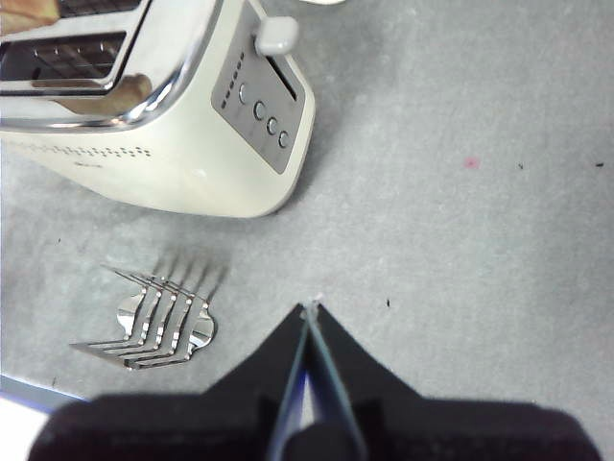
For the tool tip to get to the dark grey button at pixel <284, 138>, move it 0.024 meters to the left, 0.013 meters up and 0.244 meters forward.
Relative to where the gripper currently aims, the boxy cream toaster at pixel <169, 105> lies 0.084 meters to the left and 0.048 meters up.
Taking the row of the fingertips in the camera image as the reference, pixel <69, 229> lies above it.
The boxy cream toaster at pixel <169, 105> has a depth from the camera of 0.252 meters.
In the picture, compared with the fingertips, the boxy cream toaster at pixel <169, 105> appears higher.
